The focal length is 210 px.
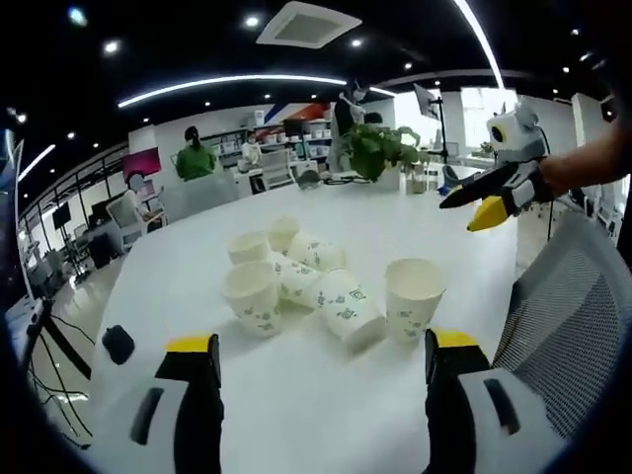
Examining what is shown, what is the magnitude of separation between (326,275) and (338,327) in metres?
0.068

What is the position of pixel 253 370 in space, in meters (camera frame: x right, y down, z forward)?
(-0.079, 0.157, 0.198)

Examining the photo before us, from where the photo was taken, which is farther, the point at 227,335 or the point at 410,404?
the point at 227,335

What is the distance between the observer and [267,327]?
23.8 centimetres

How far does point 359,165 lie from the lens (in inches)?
33.09

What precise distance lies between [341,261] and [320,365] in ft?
0.598

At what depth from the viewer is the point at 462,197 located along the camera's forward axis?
25.5cm

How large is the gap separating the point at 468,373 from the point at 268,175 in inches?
125.21

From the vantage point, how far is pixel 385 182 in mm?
849

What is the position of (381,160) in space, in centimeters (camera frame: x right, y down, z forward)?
(24.6, -30.7, 77.7)

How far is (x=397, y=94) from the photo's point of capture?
16.119 feet

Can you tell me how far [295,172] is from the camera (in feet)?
10.652

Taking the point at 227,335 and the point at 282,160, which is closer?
the point at 227,335

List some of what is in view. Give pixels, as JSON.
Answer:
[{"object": "upright cup", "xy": [413, 297]}]

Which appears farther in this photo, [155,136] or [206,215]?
[155,136]

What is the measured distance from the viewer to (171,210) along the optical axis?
0.903 metres

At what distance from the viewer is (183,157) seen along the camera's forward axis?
1.862 meters

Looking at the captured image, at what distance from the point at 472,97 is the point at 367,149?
5.698m
